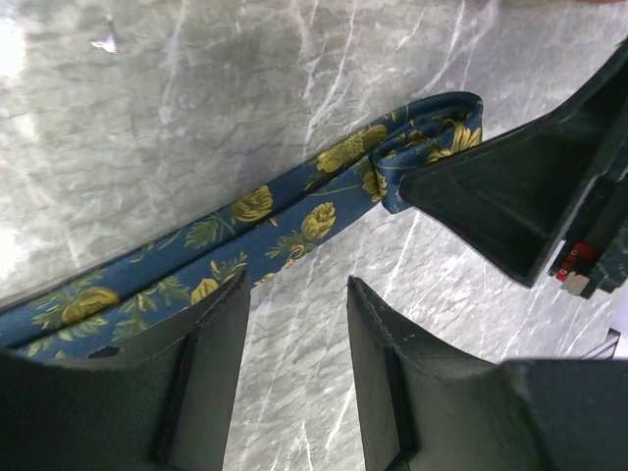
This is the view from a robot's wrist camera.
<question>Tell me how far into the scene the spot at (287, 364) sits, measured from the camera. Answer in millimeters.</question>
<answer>Around 269 millimeters.</answer>
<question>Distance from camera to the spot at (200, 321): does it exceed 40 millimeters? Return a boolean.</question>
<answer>True</answer>
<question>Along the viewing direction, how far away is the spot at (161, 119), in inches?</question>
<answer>Roughly 6.9 inches.</answer>
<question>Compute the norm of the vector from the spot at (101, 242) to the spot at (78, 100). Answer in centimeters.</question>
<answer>I'd say 6.4 centimeters.</answer>
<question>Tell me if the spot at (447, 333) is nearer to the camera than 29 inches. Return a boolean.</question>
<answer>True</answer>
